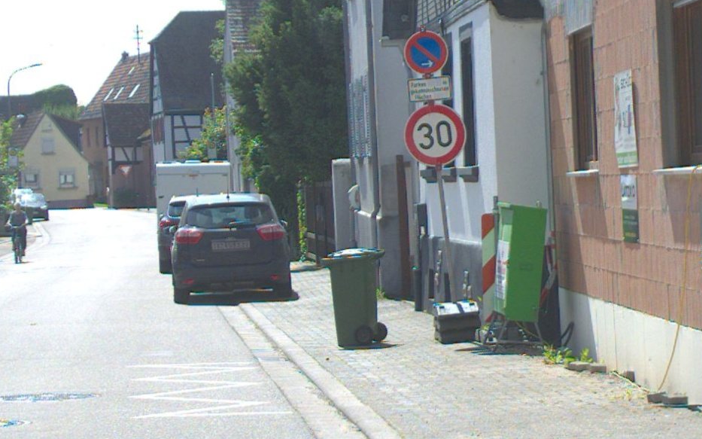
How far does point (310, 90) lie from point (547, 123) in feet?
91.6

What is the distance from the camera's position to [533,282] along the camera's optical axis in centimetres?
2262

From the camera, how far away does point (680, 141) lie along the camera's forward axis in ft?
58.0

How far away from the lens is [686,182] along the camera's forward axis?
1744 centimetres

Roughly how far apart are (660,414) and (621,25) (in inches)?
196

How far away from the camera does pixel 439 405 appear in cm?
1808

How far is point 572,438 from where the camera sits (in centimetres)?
1515

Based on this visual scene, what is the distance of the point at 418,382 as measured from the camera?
2049cm

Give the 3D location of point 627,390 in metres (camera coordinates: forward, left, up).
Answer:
(18.56, -1.99, -1.22)

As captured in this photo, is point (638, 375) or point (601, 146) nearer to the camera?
point (638, 375)

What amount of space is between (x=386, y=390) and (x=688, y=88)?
373cm

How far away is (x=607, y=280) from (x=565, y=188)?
2835mm

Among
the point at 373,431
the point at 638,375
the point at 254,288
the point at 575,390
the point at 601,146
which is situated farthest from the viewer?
the point at 254,288

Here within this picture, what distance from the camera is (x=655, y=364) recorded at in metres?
19.2

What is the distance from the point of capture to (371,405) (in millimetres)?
18350

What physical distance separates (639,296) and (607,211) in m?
1.67

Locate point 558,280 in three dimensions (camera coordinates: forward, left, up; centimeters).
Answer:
(2271, -183, -53)

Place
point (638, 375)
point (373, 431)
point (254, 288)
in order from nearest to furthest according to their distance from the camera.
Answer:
point (373, 431) < point (638, 375) < point (254, 288)

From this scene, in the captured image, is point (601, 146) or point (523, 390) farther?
point (601, 146)

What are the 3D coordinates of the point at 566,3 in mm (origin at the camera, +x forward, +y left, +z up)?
(23655, -1983, 1964)

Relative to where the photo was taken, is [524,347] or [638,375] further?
[524,347]

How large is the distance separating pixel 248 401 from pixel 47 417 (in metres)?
1.78

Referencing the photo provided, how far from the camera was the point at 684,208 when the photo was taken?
57.4ft
